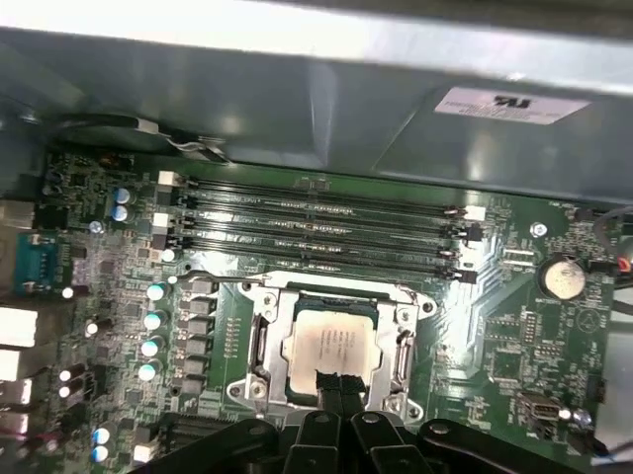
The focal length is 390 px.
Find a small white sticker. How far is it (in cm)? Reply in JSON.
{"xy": [473, 103], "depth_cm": 9.4}
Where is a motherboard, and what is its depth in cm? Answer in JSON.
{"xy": [188, 291], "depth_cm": 20.7}
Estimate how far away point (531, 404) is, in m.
0.197
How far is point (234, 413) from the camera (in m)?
0.208
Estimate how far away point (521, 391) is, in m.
0.206
